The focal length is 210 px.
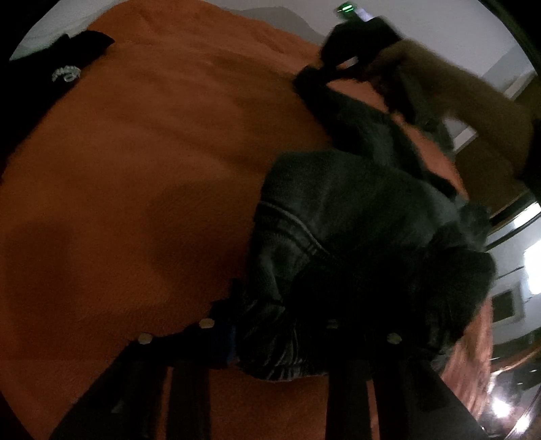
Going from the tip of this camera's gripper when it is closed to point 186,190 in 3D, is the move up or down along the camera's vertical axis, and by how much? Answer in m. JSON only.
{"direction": "up", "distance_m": 0.063}

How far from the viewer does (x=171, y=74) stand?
19.8 centimetres

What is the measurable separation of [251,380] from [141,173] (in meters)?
0.173

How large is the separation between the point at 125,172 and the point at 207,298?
4.66 inches

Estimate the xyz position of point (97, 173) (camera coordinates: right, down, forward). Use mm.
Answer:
(-141, -44, 123)

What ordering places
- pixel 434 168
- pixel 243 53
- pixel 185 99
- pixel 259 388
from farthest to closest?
pixel 434 168 > pixel 243 53 > pixel 185 99 > pixel 259 388

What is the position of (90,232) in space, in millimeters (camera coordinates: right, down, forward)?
(-127, 4, 108)

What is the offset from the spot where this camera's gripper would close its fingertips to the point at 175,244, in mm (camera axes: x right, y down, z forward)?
(-63, -23, 0)

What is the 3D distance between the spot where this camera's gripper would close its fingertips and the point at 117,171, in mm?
146

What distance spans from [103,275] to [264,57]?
16.75 inches

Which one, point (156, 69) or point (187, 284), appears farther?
point (156, 69)

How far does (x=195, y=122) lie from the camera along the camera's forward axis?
0.594 feet

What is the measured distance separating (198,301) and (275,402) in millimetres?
91

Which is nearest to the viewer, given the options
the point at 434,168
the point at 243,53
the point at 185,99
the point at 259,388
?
the point at 259,388

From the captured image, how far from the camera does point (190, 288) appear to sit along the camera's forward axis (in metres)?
0.124

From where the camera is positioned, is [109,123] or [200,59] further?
[200,59]

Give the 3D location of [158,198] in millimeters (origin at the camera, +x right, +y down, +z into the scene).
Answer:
(-83, -22, 139)

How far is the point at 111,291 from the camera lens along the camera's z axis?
0.101 m

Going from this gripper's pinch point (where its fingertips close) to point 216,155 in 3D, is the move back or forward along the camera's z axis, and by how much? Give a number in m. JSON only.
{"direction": "forward", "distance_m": 0.043}

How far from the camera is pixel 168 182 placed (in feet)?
0.481

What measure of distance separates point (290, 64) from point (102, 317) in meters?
0.486

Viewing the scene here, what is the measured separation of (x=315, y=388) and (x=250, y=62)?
44.2 cm

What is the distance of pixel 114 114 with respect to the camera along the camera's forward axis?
148mm

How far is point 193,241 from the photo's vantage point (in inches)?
5.38

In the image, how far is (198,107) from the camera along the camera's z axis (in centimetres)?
19.1

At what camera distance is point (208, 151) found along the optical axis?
6.76 inches

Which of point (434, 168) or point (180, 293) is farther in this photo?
point (434, 168)
